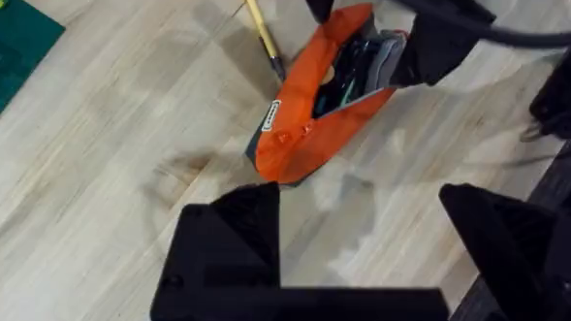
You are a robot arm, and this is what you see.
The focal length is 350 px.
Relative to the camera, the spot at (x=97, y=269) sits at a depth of forty centimetres.
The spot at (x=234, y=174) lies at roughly forty-three centimetres from the camera.
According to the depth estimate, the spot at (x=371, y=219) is forty-four centimetres from the camera.
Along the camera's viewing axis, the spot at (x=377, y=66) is forty-one centimetres out.
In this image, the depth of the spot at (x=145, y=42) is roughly forty-three centimetres.
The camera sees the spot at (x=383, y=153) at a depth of forty-five centimetres.
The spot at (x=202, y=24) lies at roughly forty-four centimetres from the camera.
